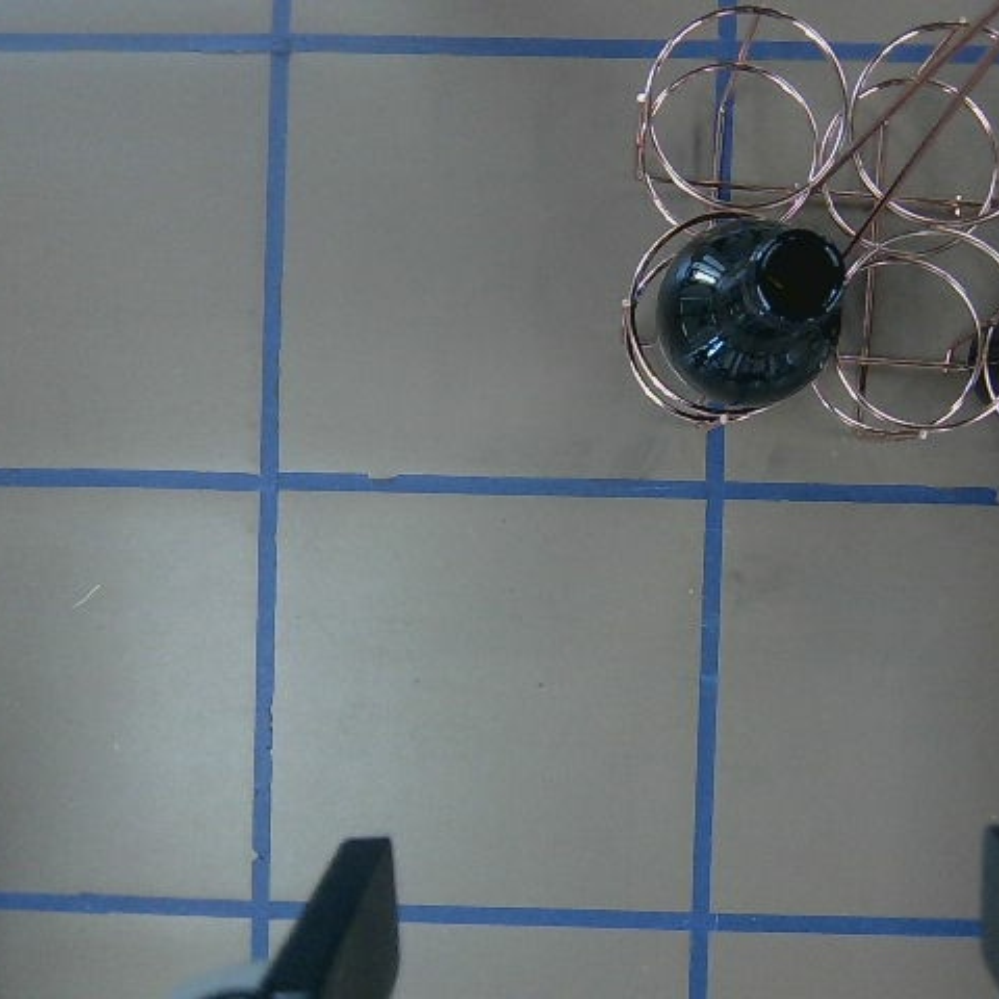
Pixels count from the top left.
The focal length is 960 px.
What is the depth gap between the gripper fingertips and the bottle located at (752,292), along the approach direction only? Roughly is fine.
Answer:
Looks like 124 millimeters.
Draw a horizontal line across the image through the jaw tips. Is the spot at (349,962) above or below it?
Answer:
In the image, the spot at (349,962) is below the jaw tips.
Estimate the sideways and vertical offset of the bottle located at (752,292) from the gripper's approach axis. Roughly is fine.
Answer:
You'd move 28 millimeters right and 107 millimeters up.
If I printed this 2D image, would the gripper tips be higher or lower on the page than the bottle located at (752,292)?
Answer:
In the 2D image, the gripper tips appear lower than the bottle located at (752,292).
